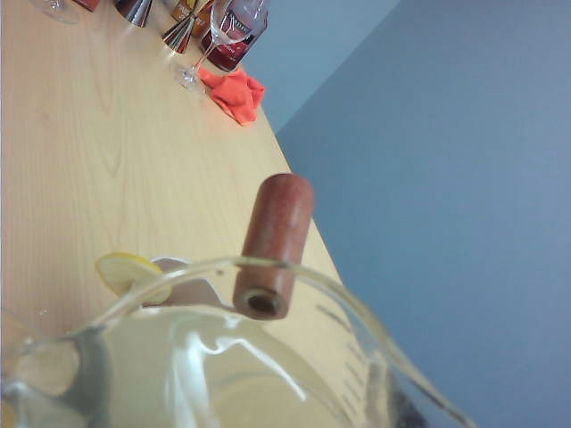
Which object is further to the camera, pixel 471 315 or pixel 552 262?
pixel 471 315

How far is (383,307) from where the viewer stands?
176.5cm

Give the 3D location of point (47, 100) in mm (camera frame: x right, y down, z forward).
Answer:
(-278, -129, 467)

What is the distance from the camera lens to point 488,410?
1.430 metres

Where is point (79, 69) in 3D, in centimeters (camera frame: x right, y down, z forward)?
(-28.3, -19.3, 54.7)

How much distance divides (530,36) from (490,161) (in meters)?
0.515

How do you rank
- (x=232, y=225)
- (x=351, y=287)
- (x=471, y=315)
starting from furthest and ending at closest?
(x=351, y=287)
(x=471, y=315)
(x=232, y=225)

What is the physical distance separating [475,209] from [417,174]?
30.3 centimetres

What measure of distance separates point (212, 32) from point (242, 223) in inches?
13.65

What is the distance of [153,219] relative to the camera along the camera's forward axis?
0.465 meters

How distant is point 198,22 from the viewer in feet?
2.654

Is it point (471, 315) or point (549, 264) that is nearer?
point (549, 264)

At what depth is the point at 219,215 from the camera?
22.04 inches

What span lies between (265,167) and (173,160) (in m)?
0.226

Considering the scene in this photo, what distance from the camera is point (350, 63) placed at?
2.221m

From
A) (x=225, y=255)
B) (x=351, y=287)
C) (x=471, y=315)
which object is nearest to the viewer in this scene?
(x=225, y=255)

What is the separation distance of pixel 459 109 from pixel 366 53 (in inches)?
26.60

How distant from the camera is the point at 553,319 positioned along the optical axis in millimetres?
1353

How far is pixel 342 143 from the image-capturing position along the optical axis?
212.6cm

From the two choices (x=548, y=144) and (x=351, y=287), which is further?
(x=351, y=287)

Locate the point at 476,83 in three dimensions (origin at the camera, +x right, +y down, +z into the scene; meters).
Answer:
(0.772, -0.537, 1.691)

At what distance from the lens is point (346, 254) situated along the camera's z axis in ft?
6.388

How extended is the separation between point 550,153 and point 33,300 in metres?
1.621
